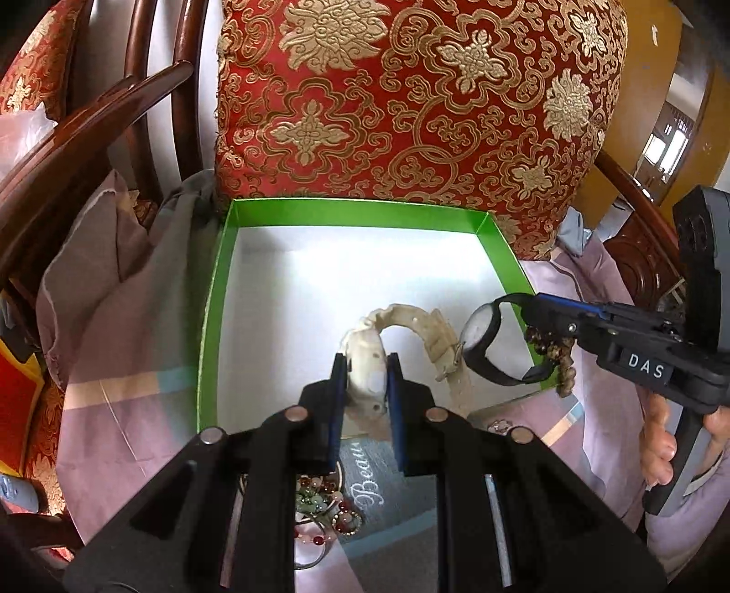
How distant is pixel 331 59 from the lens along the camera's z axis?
0.15 m

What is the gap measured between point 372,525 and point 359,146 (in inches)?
12.02

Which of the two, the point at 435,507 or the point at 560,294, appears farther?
the point at 560,294

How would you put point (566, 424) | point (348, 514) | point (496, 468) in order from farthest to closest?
point (566, 424) → point (348, 514) → point (496, 468)

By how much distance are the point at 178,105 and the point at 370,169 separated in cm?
27.6

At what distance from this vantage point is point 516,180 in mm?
244

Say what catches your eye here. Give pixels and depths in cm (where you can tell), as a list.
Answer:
- lilac cloth (123, 365)
- cream-white watch (365, 361): 10.8 cm
- open green box (351, 213): 27.3 cm
- black watch (484, 342): 14.6 cm

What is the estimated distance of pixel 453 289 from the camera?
1.014 ft

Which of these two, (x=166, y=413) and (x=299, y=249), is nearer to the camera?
(x=166, y=413)

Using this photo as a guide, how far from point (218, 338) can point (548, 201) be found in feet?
1.19

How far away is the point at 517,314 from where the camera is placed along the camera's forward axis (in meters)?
0.26

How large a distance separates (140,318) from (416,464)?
0.19 m

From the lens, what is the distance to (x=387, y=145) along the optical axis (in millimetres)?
212

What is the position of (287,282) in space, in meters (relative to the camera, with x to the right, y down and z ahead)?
(-0.079, -0.008, 0.278)

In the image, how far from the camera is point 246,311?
0.25 meters

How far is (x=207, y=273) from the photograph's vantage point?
25.6 cm

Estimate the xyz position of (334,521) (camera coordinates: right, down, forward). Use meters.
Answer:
(-0.023, 0.172, 0.155)

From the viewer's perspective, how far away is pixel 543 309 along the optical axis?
5.98 inches
